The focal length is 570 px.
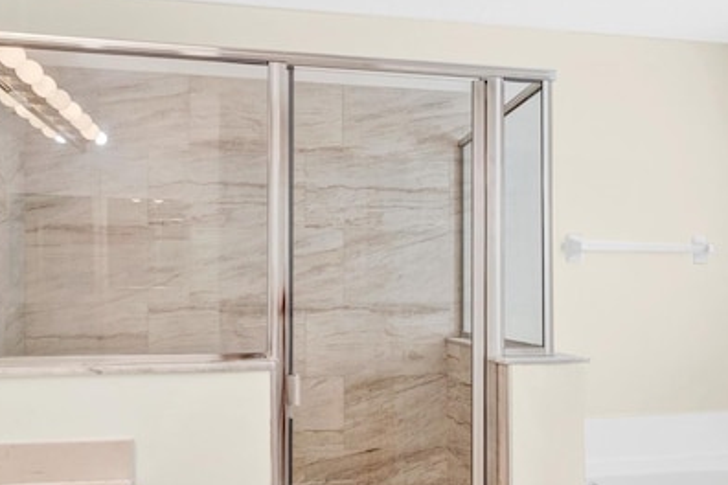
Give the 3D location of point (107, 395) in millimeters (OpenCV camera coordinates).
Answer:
(-697, 418, 1518)

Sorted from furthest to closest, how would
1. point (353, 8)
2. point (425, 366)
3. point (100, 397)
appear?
point (353, 8) > point (425, 366) > point (100, 397)

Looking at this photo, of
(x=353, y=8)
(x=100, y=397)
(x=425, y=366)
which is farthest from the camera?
(x=353, y=8)

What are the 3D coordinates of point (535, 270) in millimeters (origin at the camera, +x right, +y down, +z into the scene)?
(549, 95, 1845)

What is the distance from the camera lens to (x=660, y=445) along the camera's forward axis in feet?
8.88

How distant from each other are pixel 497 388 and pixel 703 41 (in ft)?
7.31

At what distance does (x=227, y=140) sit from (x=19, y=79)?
0.58 meters

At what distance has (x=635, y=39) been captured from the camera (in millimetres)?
2856

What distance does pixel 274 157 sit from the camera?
5.53 feet

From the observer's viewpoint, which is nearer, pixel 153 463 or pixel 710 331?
pixel 153 463

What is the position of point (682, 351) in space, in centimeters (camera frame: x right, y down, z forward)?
(155, 54, 279)

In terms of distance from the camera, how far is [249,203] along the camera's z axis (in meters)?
1.66

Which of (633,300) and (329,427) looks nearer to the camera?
(329,427)

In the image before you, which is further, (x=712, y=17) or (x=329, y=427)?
(x=712, y=17)

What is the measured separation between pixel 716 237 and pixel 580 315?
0.81 meters

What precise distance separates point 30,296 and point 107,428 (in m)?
0.43

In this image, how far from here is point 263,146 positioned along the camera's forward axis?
1.68 metres

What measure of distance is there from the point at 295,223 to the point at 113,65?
0.66 meters

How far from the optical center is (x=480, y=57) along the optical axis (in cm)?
274

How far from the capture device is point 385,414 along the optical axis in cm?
178

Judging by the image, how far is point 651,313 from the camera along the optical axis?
277 cm

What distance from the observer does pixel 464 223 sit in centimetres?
182

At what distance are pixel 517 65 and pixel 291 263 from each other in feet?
5.52
